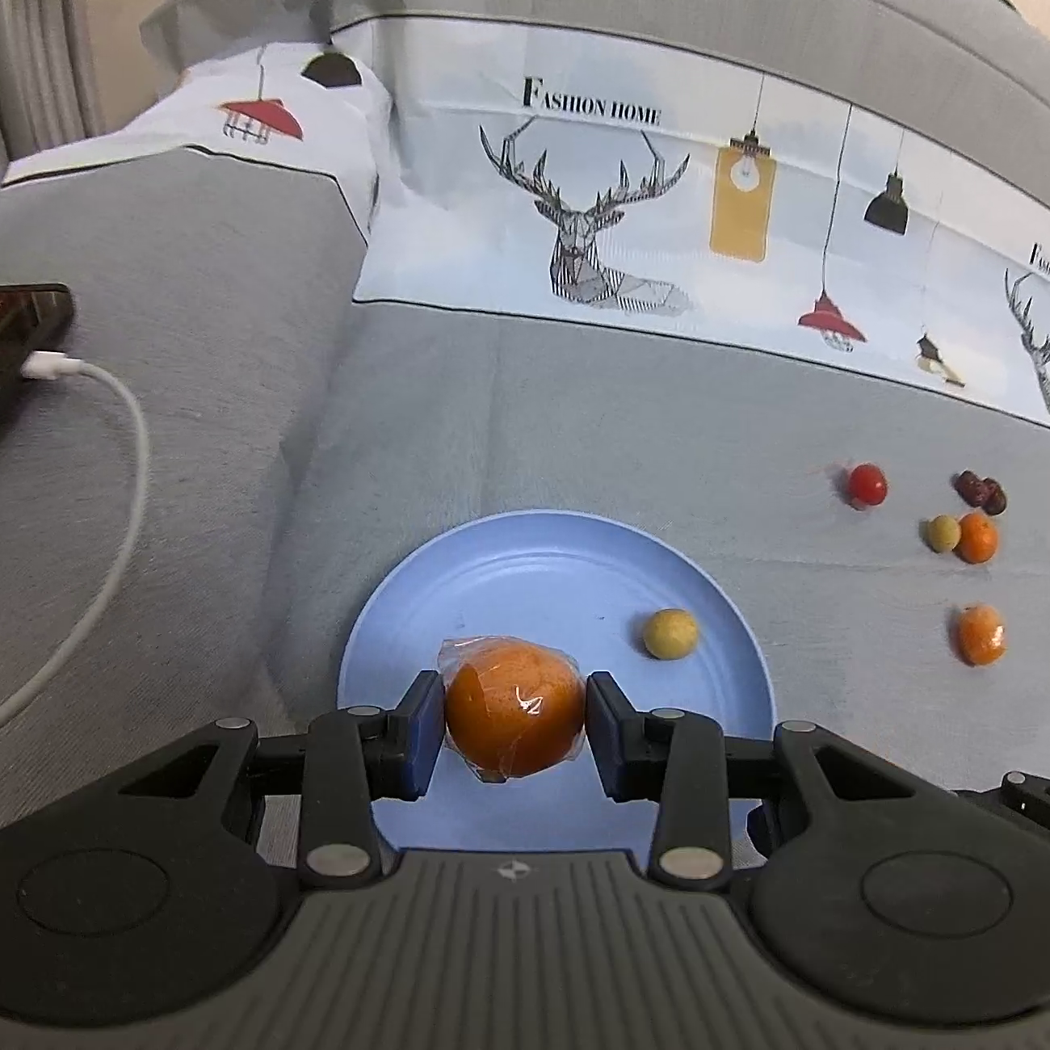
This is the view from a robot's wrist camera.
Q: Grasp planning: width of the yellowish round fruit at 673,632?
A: 2.8 cm.
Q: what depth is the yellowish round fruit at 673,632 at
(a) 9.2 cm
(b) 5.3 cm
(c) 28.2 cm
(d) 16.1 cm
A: (c) 28.2 cm
